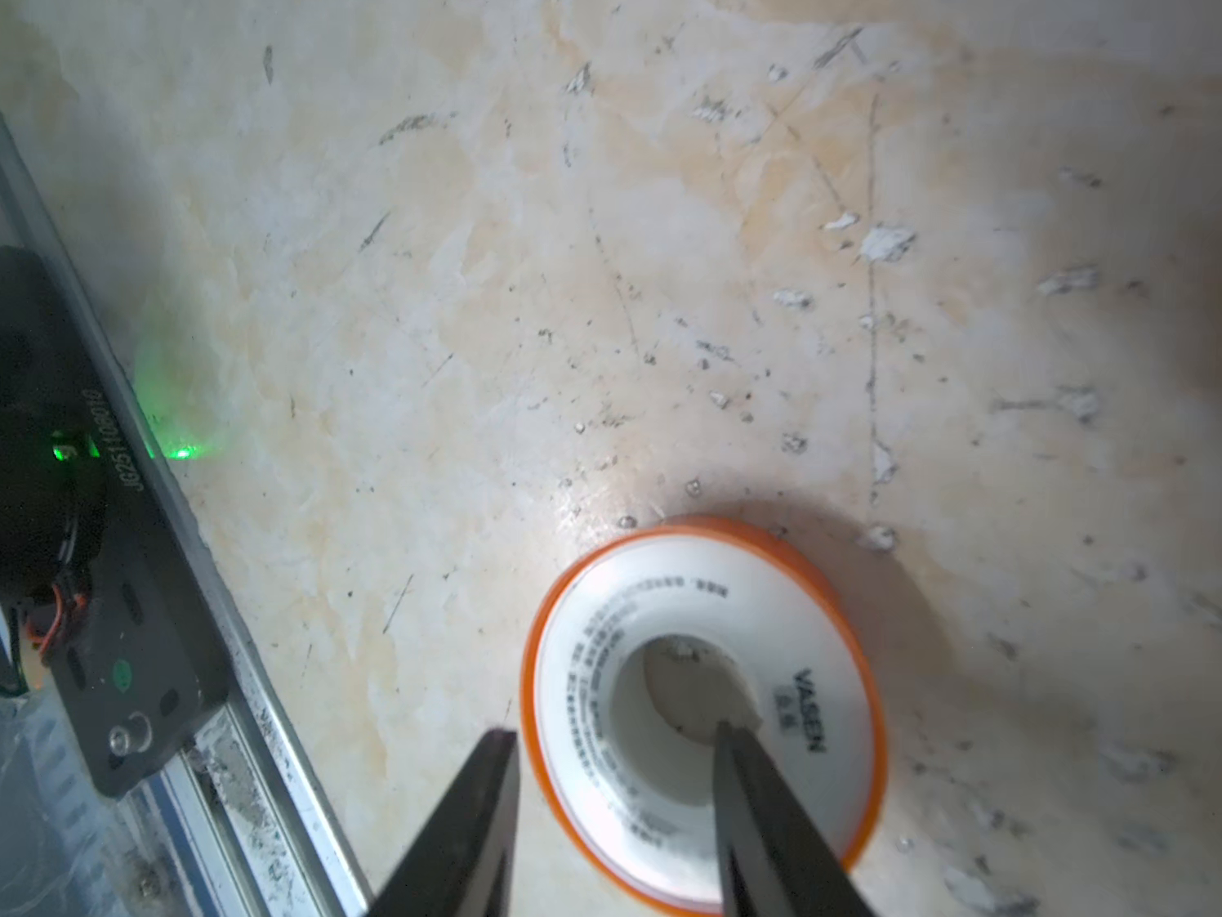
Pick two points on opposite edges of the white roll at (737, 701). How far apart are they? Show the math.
Physical size ≈ 6.8 cm
Edge pixels: (538, 784), (862, 650)
Apparent size = √((862 - 538)² + (784 - 650)²) = 351 px
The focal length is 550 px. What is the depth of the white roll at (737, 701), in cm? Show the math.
Depth = focal length × physical size / apparent size = 550 × 6.8 / 351 = 10.7 cm
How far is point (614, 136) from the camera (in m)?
0.136
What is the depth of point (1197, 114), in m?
0.098
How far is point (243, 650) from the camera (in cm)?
18.2
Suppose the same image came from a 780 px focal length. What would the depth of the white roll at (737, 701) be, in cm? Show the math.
Depth = focal length × physical size / apparent size = 780 × 6.8 / 351 = 15.1 cm
